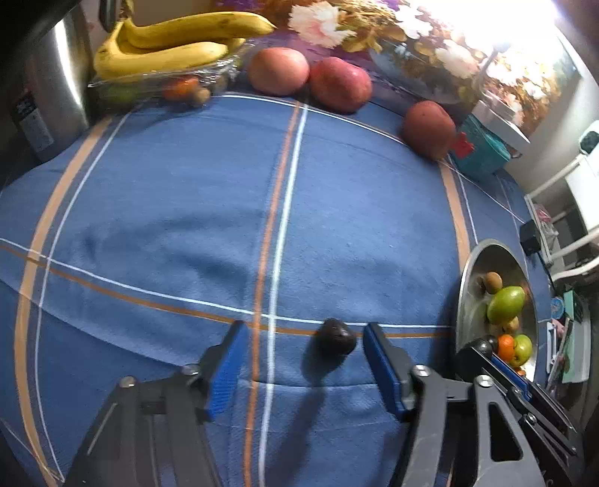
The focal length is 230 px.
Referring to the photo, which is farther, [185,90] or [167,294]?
[185,90]

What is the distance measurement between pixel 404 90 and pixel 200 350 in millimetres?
397

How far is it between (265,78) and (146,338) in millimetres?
271

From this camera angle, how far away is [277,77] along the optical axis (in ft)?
0.627

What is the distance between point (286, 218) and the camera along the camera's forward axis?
169mm

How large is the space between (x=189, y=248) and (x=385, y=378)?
139mm

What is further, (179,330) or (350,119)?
(350,119)

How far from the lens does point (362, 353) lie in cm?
15.1

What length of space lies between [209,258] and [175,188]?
2.63 inches

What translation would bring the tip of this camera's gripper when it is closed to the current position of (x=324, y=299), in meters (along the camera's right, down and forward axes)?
(0.015, -0.010, 0.027)

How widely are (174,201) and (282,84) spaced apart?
0.179 m

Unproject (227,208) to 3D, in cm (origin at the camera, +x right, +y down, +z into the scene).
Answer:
(-5.6, -4.1, 16.0)

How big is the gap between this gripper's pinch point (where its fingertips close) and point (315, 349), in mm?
27

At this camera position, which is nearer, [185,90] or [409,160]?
[185,90]

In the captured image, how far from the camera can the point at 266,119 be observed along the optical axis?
19.9 cm

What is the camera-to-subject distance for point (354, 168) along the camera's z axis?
8.09 inches

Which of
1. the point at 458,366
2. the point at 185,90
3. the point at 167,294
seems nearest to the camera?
the point at 458,366

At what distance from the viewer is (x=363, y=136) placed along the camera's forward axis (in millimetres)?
228

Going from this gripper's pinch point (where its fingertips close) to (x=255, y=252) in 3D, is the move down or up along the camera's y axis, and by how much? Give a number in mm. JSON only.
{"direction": "up", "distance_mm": 42}

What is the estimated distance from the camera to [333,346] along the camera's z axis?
131 mm

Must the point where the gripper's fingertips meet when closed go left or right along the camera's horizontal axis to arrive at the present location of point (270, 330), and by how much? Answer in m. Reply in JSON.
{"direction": "left", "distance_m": 0.021}

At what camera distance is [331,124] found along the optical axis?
0.723 feet

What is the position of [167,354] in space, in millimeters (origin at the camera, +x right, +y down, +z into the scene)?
(-85, 57, 118)

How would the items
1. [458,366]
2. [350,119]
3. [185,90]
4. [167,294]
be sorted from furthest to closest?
[350,119] > [185,90] > [167,294] > [458,366]

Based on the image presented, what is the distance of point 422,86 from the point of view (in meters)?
0.232

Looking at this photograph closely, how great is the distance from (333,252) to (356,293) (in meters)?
0.035

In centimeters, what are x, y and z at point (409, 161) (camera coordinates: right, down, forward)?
(12.9, -12.3, 23.7)
